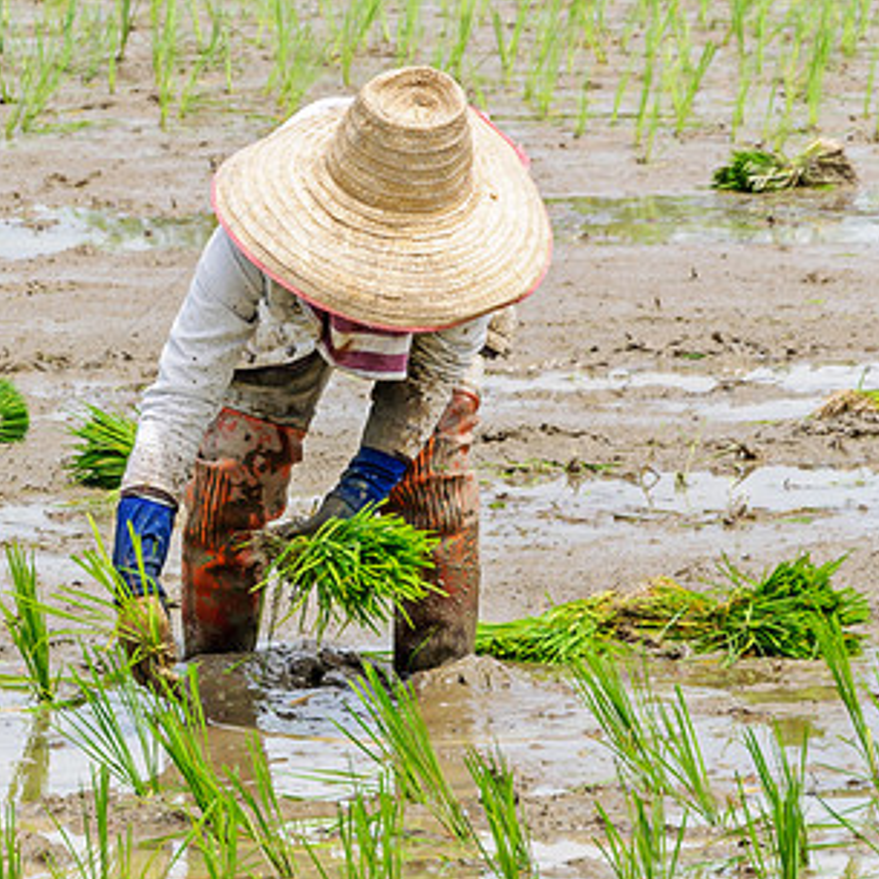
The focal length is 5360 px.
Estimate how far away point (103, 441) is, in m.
10.625
